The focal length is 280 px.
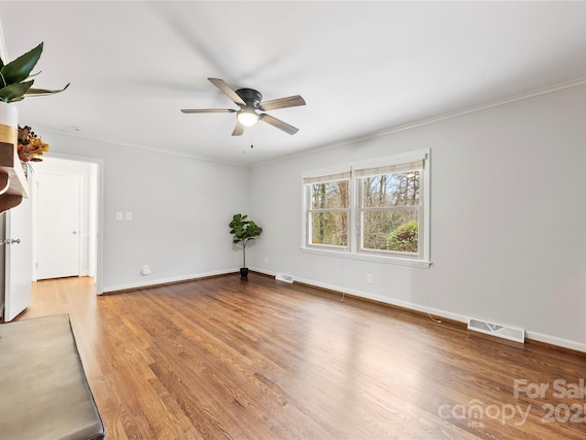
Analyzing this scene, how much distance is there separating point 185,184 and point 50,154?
6.25 feet

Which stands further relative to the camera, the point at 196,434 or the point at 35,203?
the point at 35,203

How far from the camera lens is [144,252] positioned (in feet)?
15.1

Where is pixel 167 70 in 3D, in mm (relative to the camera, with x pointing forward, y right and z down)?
(2271, -1037, -1231)

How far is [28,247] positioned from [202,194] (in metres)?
2.59

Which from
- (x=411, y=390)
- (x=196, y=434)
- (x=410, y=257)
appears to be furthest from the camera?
(x=410, y=257)

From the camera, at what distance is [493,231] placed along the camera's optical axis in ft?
9.52

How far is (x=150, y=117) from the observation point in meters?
3.29

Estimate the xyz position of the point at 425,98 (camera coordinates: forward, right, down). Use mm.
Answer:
(2783, 1328, -1216)

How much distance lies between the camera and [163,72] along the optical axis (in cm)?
230

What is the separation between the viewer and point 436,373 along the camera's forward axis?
2.14 metres

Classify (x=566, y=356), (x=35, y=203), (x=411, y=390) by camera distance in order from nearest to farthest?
1. (x=411, y=390)
2. (x=566, y=356)
3. (x=35, y=203)

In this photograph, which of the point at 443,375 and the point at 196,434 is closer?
the point at 196,434

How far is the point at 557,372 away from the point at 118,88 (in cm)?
442

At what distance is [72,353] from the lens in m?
1.39

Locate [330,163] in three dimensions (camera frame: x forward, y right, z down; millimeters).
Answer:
(4573, 609, -934)

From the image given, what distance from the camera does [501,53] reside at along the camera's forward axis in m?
2.04

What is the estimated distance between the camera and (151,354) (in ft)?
7.76

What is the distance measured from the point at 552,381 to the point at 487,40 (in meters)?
2.48

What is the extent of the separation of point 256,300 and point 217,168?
9.43ft

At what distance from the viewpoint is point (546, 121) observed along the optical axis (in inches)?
103

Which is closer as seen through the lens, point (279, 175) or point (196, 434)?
point (196, 434)

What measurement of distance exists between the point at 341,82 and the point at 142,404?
2857mm
